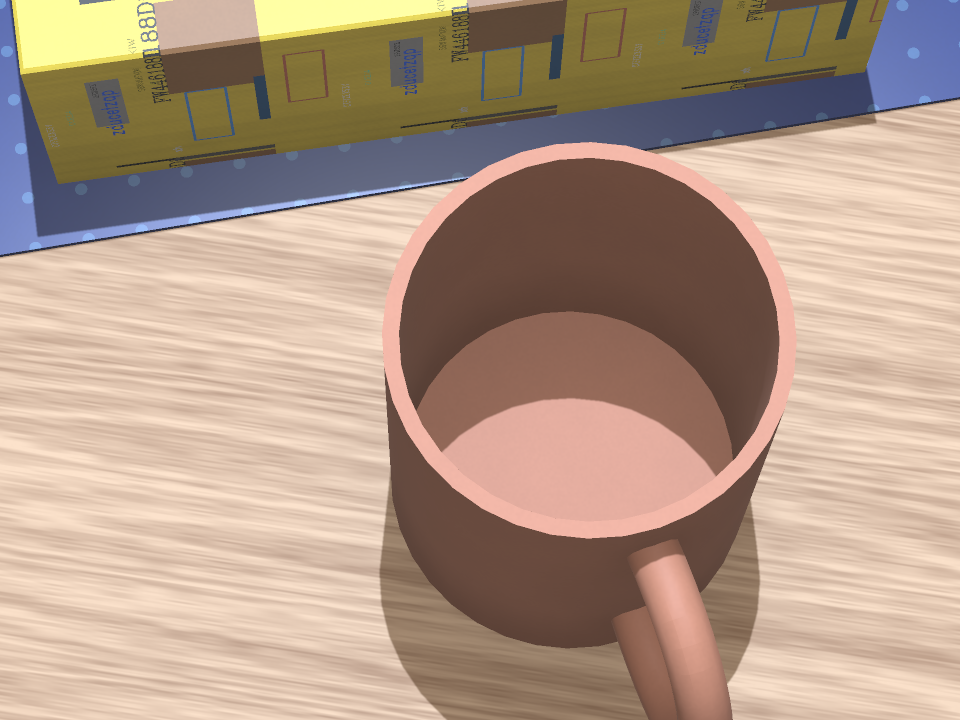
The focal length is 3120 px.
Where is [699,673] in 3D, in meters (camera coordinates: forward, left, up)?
(0.547, -0.039, -0.055)

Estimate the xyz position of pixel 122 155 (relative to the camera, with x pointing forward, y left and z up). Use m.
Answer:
(0.643, 0.074, 0.042)

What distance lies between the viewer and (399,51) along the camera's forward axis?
61.3 cm

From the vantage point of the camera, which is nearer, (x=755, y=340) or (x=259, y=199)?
(x=755, y=340)

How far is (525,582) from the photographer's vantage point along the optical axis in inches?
22.76

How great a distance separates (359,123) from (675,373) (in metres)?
0.08

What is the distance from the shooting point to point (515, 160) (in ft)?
1.83

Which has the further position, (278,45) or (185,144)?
(185,144)

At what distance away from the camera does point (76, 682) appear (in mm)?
625

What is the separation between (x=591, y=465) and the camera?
0.64 m

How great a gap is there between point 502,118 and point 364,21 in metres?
0.07

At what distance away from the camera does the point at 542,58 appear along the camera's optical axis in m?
0.63

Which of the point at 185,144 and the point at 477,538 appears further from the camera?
the point at 185,144

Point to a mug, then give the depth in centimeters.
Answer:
(587, 404), 63.9 centimeters

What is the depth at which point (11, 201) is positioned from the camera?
65.3 centimetres

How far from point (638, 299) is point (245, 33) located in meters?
0.10

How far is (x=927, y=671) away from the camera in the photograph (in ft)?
2.06

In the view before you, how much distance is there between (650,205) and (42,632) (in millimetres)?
155
